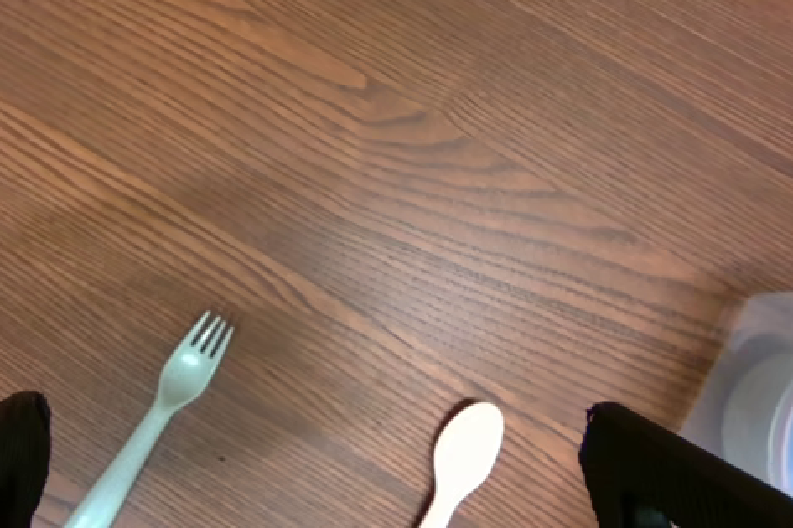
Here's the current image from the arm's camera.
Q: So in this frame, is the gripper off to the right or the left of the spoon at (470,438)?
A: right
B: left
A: B
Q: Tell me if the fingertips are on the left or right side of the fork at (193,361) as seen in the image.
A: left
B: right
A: B
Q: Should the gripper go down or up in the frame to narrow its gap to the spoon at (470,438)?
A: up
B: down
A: B
